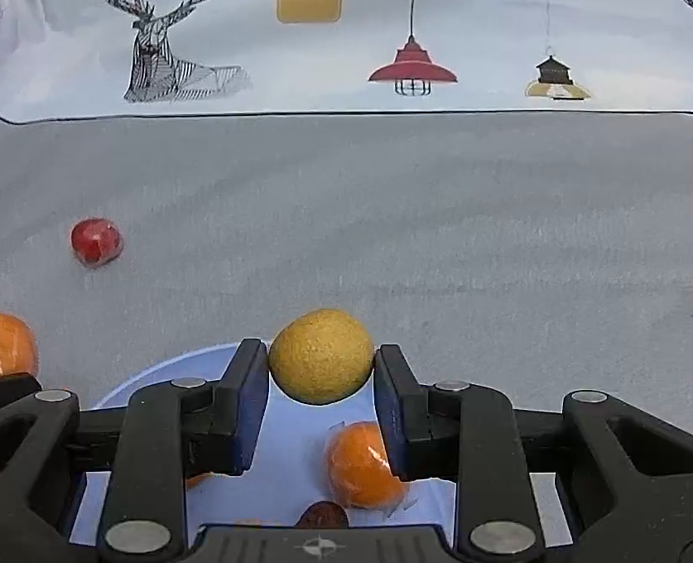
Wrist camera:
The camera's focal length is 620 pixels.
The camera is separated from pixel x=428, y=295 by 0.365m.
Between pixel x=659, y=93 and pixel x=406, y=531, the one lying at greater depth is pixel x=659, y=93.
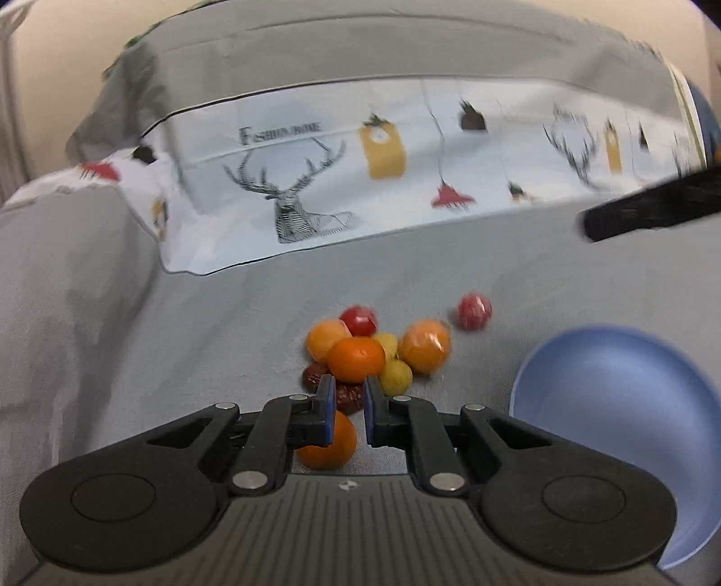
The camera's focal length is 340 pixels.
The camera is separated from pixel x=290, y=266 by 0.411m.
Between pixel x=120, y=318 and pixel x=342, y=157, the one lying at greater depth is pixel x=342, y=157.
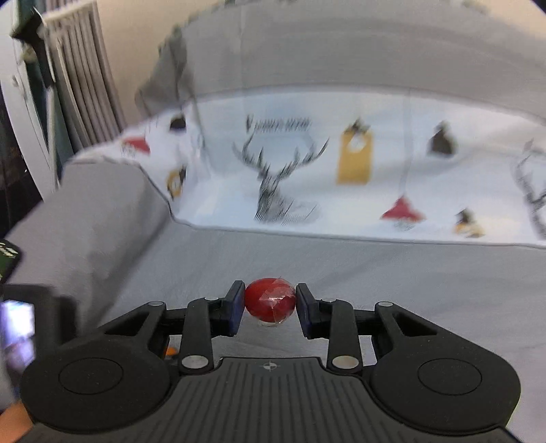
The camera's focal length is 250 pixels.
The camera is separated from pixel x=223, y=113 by 0.488m.
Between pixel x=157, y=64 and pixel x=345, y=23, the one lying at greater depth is pixel x=157, y=64.
